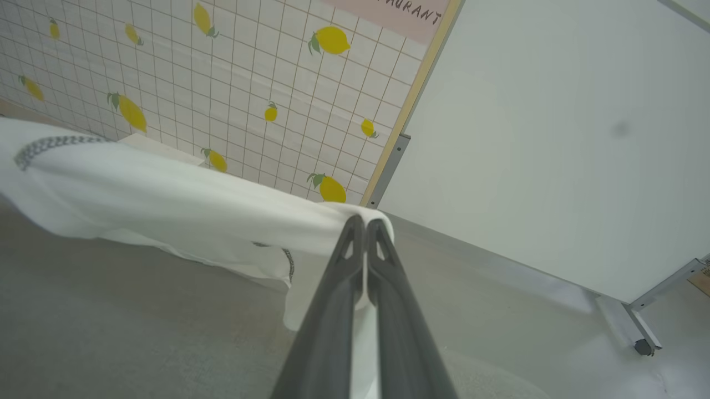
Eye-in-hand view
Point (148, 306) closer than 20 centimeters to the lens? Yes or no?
no

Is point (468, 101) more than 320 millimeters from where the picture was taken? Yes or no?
yes

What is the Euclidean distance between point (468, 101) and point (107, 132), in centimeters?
102.7 centimeters

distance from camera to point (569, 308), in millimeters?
1014 millimeters

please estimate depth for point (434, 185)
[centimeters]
87.0 centimeters

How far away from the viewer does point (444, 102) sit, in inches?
28.3 inches

